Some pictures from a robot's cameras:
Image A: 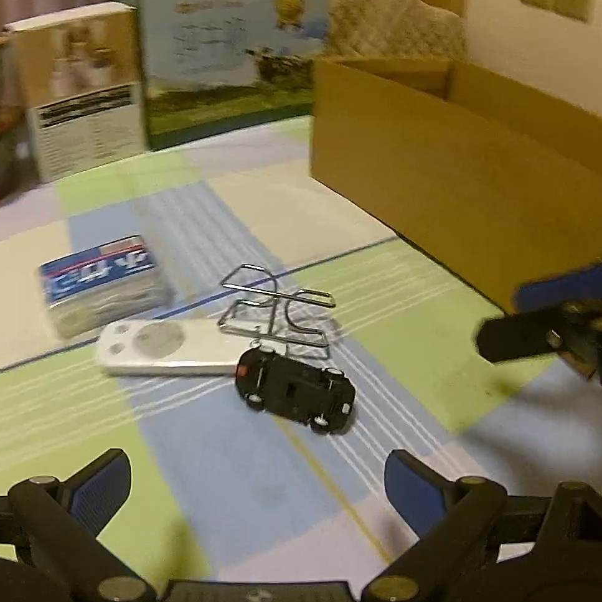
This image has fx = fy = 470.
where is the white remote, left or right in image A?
left
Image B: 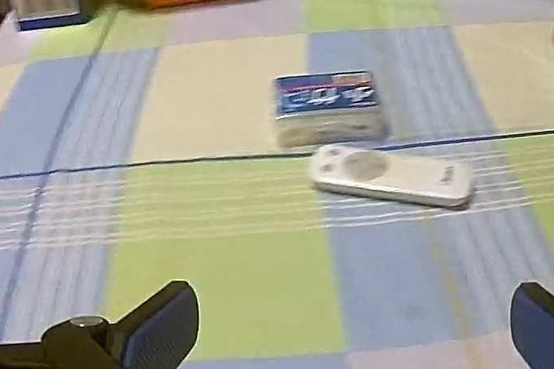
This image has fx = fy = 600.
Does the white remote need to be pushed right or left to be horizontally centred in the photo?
left
